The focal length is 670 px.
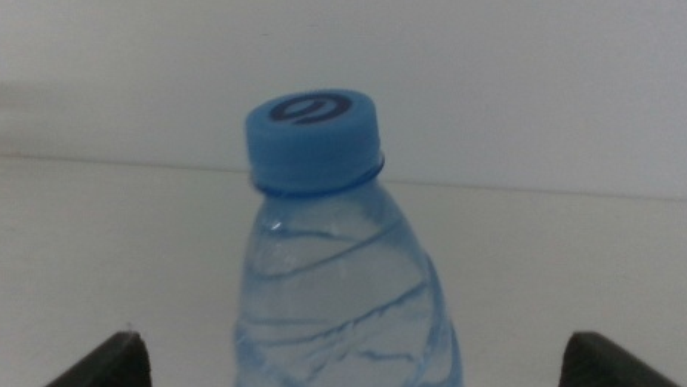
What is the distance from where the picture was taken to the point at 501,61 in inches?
16.63

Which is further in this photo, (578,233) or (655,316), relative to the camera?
(578,233)

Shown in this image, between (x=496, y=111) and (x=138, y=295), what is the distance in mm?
253

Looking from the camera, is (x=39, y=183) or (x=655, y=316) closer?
(x=655, y=316)

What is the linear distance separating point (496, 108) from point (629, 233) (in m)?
0.110

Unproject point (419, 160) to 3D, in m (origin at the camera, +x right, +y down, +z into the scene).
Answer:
(0.054, -0.023, 0.477)

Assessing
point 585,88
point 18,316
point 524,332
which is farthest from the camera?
point 585,88

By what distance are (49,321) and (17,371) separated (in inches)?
1.70

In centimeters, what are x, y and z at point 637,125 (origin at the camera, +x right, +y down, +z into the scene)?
(17.5, -4.1, 41.3)

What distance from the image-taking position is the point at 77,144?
592 millimetres

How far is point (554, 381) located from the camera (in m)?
0.298

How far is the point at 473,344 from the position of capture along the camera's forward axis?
32.4cm

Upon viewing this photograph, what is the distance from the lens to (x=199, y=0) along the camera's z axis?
0.477 metres

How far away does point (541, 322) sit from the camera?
0.335 metres

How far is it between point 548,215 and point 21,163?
473 millimetres

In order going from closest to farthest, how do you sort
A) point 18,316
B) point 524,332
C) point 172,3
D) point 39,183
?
1. point 524,332
2. point 18,316
3. point 172,3
4. point 39,183

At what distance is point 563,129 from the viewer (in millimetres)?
430

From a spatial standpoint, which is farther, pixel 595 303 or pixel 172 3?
pixel 172 3

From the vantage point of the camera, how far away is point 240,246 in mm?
434

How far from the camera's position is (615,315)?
1.103ft

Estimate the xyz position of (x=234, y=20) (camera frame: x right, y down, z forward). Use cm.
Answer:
(-7.7, -12.3, 47.4)

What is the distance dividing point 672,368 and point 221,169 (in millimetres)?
362

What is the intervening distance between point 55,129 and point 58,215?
0.396 ft
